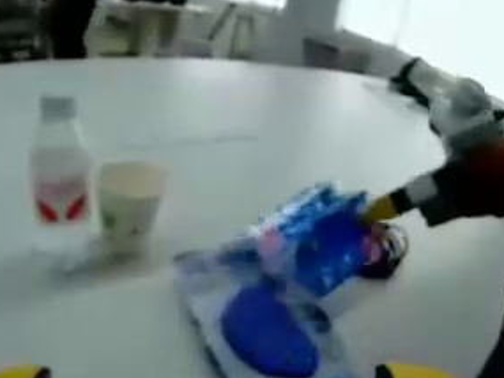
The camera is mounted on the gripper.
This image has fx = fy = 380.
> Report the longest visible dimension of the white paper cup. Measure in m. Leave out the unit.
0.095
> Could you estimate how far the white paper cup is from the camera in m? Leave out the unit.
0.357
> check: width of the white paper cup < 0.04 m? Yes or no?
no
